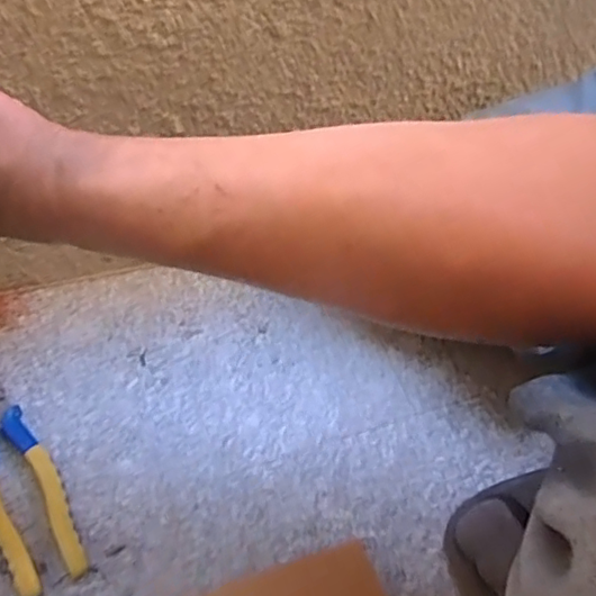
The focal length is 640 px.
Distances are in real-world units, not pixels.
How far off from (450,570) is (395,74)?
36.6 centimetres

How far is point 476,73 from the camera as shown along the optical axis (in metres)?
0.510

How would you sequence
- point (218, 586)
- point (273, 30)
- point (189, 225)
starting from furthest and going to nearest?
1. point (218, 586)
2. point (273, 30)
3. point (189, 225)

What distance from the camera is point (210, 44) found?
397 mm

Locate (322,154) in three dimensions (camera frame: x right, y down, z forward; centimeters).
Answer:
(1.0, -5.7, 25.3)

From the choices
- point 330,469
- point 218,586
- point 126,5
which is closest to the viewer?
point 126,5

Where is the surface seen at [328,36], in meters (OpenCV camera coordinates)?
(0.021, -0.177, 0.426)

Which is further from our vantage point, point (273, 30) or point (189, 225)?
point (273, 30)

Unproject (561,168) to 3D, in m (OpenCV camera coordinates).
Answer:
(0.095, -0.047, 0.235)

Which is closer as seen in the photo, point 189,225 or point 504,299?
point 504,299

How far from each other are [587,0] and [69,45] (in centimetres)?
37.7

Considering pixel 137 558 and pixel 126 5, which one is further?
pixel 137 558

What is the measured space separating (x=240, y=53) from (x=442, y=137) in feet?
0.688

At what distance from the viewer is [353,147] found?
0.254 meters

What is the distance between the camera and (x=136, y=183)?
0.247 meters

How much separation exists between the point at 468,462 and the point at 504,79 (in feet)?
1.024

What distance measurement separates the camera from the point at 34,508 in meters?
0.462

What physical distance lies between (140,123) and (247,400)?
235 mm

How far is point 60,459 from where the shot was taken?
47.9 cm

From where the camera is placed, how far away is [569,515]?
14.4 centimetres

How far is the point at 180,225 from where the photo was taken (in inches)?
9.67

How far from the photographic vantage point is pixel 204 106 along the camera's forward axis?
44.1cm

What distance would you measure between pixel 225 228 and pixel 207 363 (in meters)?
0.307
